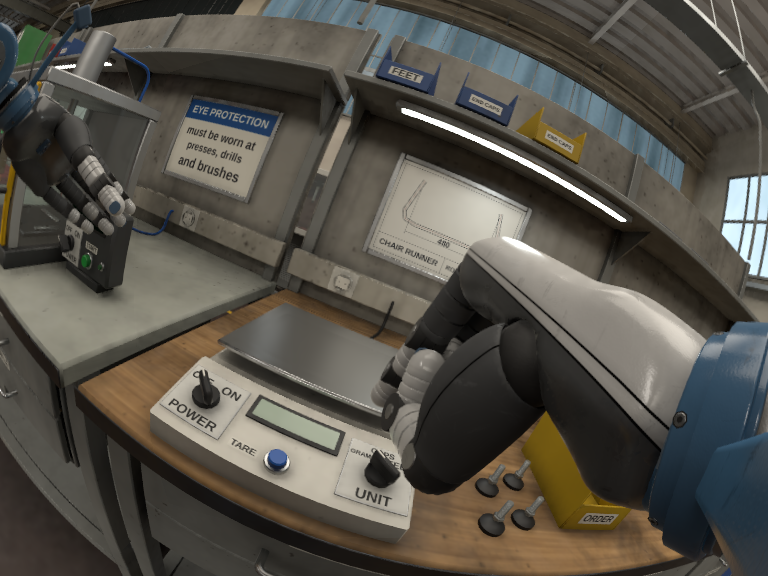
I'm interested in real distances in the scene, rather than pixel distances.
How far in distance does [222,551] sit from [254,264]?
0.874 m

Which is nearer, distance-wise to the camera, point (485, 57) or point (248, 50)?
point (248, 50)

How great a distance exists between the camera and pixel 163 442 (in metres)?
0.260

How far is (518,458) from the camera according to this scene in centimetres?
50.9

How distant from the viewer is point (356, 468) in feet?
0.999

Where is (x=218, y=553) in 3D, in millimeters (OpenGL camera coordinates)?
(-240, -385, -302)

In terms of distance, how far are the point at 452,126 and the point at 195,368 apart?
2.503 feet

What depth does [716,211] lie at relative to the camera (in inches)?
110.54

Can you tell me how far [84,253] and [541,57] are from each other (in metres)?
5.083

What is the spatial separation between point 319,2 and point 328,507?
5.541 m

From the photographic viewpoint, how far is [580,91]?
3318mm

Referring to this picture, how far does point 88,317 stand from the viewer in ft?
1.195

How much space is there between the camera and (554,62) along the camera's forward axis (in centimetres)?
321.5

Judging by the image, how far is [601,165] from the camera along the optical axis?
2.886 feet

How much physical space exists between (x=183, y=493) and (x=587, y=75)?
5332 millimetres

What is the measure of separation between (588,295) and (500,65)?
15.448 feet

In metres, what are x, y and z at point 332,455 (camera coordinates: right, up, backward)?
(-0.056, -0.182, -0.311)

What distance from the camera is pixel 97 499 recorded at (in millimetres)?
344

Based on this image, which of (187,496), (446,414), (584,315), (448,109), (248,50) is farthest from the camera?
(248,50)

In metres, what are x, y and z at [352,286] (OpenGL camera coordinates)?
(-0.094, 0.004, -0.943)

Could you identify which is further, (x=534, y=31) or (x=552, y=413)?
(x=534, y=31)

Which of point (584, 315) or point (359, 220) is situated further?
point (359, 220)

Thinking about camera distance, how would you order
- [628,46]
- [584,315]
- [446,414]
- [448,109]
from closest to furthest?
[584,315] → [446,414] → [448,109] → [628,46]
